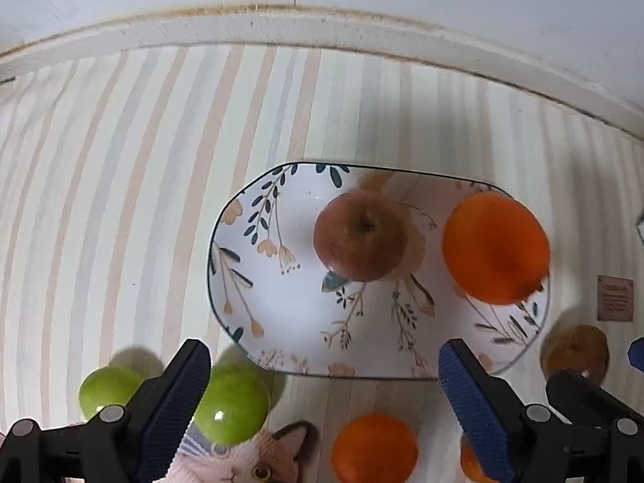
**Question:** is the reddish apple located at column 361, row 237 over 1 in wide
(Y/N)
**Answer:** Y

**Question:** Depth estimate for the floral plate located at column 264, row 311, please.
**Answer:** I'd say 25.7 cm.

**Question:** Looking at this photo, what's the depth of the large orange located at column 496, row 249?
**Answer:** It's 20.8 cm away.

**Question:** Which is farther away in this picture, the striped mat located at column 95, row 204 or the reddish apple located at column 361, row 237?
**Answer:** I'd go with the striped mat.

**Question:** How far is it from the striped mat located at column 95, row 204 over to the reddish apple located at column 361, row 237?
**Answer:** ~25.4 cm

